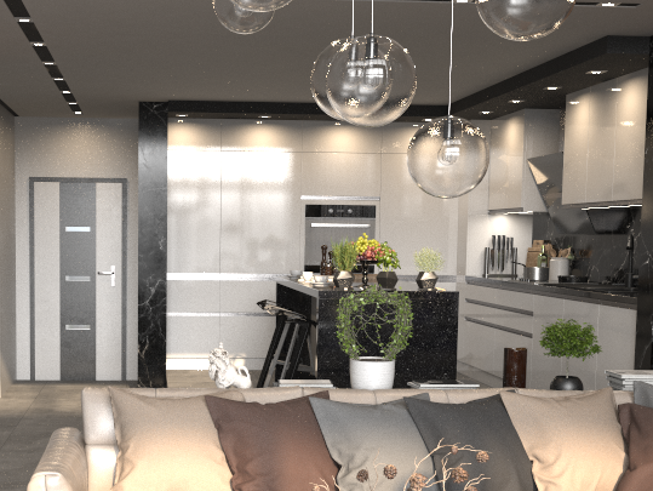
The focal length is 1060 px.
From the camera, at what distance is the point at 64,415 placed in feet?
27.8

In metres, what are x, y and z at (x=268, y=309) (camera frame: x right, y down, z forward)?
(-0.42, 0.47, 7.66)

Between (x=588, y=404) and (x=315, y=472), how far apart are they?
49.2 inches

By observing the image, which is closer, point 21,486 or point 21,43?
point 21,486

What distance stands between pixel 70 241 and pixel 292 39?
16.1 ft

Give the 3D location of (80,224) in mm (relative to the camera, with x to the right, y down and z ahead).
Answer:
(-2474, -212, 10548)

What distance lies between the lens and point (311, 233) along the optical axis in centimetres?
987

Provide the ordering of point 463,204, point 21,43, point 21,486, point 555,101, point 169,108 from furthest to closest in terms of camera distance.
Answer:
point 463,204 → point 169,108 → point 555,101 → point 21,43 → point 21,486

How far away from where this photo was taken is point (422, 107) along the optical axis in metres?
9.57

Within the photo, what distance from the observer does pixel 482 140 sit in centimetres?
315

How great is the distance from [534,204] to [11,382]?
17.0 feet

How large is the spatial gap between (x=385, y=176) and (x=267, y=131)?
117 cm

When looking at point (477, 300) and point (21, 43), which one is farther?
point (477, 300)

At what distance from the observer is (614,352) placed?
6.72 m

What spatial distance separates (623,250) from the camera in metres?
8.07

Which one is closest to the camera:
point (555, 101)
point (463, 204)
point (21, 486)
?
point (21, 486)

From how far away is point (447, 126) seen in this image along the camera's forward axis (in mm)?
3126

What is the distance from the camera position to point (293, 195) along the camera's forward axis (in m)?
9.85

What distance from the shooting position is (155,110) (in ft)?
30.5

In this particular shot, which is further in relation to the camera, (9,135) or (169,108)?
(9,135)

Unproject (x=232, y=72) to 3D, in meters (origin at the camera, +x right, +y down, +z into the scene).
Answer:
(-0.68, -1.23, 7.65)

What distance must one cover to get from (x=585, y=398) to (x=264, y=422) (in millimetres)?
1439

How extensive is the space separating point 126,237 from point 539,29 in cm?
842
